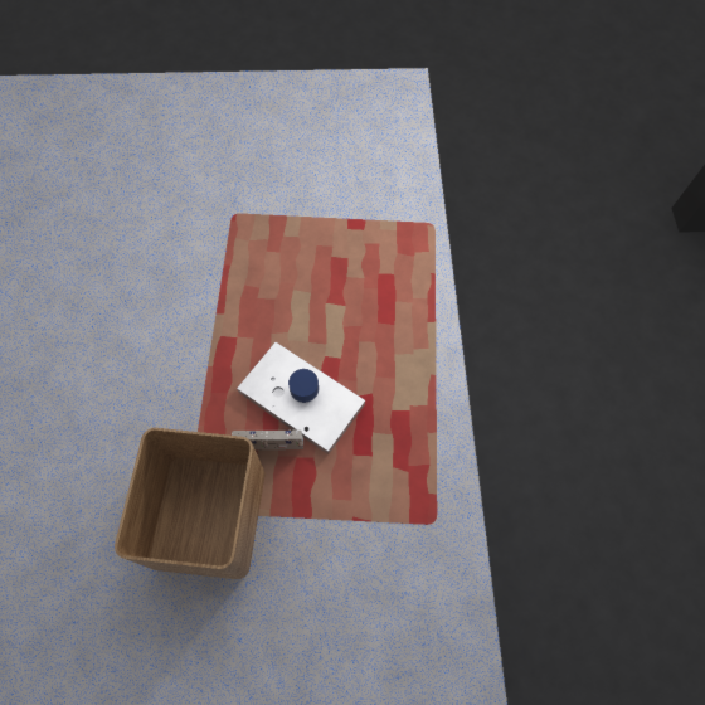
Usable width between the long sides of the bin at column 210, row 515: 17cm
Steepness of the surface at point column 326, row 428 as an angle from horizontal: 0°
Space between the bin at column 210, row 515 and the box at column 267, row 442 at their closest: 2cm
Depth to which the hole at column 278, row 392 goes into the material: 1cm
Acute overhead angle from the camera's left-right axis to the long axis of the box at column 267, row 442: 1°
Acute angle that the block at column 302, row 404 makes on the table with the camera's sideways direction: 35°
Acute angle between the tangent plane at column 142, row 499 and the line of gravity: 0°
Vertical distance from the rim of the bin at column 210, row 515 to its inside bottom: 16cm
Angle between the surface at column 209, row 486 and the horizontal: 0°
